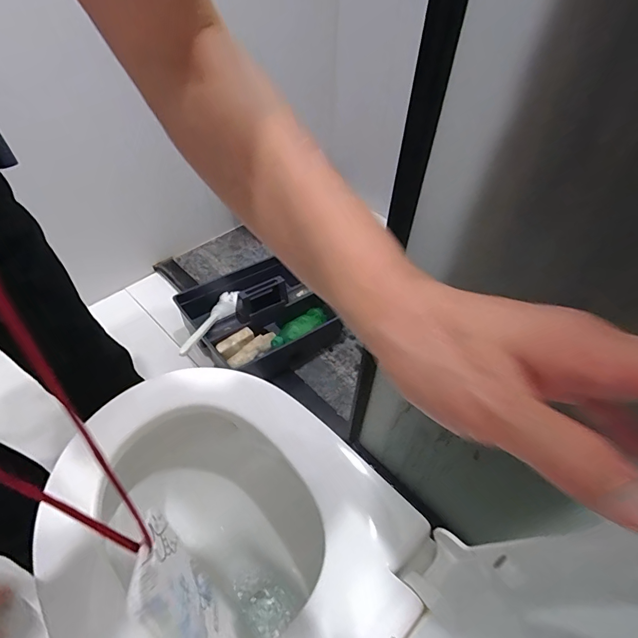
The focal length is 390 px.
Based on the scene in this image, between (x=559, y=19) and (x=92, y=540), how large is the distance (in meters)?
0.680

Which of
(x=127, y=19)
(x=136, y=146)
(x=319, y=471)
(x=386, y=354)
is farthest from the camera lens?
(x=136, y=146)

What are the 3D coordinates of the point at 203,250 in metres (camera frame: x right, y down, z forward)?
(-0.397, -0.235, 1.360)

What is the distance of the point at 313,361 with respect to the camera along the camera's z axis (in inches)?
43.12

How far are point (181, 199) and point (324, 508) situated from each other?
126.6 centimetres

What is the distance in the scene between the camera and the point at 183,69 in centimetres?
23.6

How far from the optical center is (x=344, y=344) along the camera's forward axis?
44.24 inches

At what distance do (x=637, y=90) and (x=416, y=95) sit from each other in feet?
0.547

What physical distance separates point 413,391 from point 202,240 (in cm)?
138.8

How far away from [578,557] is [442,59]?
0.404m

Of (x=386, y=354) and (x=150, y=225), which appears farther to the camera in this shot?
(x=150, y=225)

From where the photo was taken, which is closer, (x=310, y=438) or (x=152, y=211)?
(x=310, y=438)

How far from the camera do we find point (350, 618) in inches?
15.75

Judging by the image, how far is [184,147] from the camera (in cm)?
25.8

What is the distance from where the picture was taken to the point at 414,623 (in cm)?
39.0

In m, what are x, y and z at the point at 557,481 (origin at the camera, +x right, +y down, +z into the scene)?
(0.077, 0.053, 0.128)

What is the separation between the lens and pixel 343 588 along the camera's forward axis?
1.398ft

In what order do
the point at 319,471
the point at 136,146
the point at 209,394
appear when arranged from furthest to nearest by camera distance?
the point at 136,146 → the point at 209,394 → the point at 319,471

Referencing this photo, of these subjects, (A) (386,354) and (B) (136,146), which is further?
(B) (136,146)

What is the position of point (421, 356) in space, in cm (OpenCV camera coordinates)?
(3.9, 1.4, 14.8)

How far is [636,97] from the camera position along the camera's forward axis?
0.287 meters

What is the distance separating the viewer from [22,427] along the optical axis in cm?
94.0

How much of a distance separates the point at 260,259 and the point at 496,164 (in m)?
1.059
